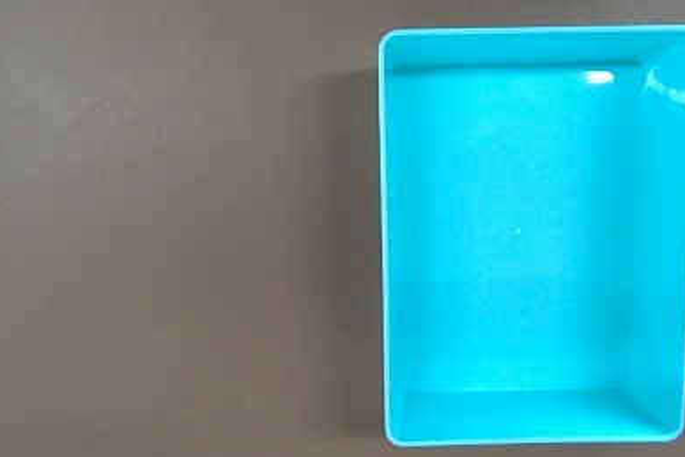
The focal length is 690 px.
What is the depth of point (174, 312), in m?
0.635
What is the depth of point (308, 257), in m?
0.626
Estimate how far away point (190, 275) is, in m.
0.629
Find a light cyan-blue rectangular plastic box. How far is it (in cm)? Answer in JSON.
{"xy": [542, 149], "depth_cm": 60.9}
